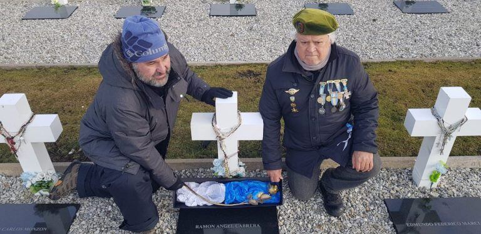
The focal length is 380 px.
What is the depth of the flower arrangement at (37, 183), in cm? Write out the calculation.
Endpoints: (20, 177), (60, 175)
Physical span ~ 40.0 cm
Apparent span = sqrt((60 - 20)**2 + (177 - 175)**2) = 40 px
Distance = focal length * physical span / apparent span = 380 * 40.0 / 40 = 380.0 cm
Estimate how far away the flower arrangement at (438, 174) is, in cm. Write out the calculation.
Endpoints: (448, 167), (430, 187)
Physical span ~ 26.1 cm
Apparent span = sqrt((448 - 430)**2 + (187 - 167)**2) = 27 px
Distance = focal length * physical span / apparent span = 380 * 26.1 / 27 = 367.3 cm
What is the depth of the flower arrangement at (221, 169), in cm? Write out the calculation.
Endpoints: (210, 168), (246, 172)
Physical span ~ 35.7 cm
Apparent span = sqrt((246 - 210)**2 + (172 - 168)**2) = 36 px
Distance = focal length * physical span / apparent span = 380 * 35.7 / 36 = 376.8 cm
